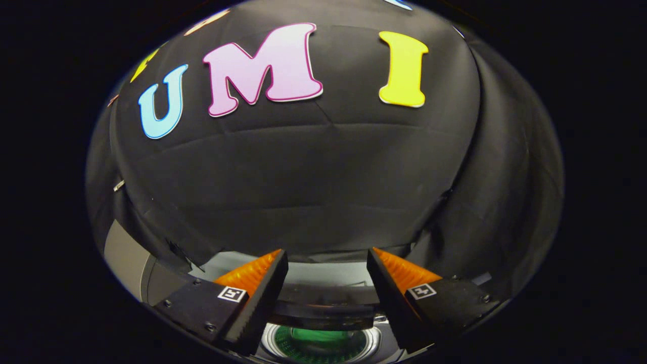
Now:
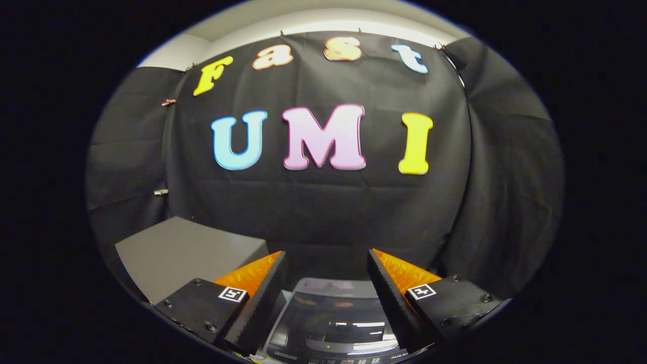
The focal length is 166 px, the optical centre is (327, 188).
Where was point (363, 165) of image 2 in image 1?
[318, 92]
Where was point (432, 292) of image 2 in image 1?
on the gripper
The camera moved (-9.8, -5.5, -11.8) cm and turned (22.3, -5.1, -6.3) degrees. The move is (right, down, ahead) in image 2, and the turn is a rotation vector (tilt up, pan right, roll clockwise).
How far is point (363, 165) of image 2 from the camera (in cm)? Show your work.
In image 1: (318, 92)
Lens distortion: too large to triangulate
Depth ≈ 67.4 cm
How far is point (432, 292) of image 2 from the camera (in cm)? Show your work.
In image 1: it moves with the camera, so can't triangulate
Depth ≈ 5.8 cm
